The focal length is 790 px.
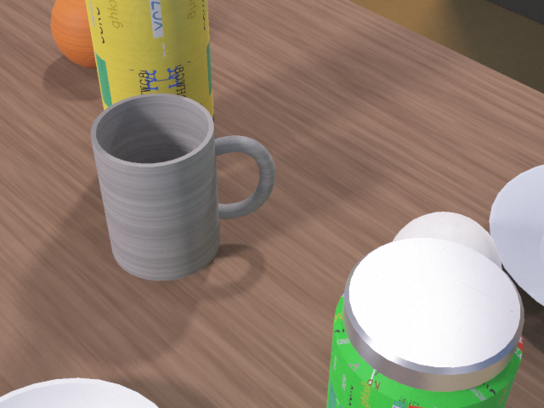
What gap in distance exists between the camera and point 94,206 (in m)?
0.552

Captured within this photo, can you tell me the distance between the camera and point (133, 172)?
0.442 metres

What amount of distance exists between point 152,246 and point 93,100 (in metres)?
0.210

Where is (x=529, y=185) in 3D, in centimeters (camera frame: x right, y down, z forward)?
(17.7, -1.3, 54.2)

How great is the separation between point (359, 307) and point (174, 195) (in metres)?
0.169

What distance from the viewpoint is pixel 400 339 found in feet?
1.017

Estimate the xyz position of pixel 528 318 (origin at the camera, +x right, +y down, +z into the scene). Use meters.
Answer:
(0.155, 0.069, 0.479)

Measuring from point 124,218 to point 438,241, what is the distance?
201mm

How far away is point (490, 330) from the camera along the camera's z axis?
313 millimetres

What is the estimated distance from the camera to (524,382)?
0.444m

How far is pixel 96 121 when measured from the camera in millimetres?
469

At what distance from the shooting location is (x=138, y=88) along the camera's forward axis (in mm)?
507

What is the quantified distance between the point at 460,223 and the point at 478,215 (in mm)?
108

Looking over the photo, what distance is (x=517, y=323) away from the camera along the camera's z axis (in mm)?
316

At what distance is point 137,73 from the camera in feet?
1.637

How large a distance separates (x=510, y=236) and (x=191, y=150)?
21.2 cm

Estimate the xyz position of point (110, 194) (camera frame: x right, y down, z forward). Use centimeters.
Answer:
(-9.4, -0.6, 46.4)
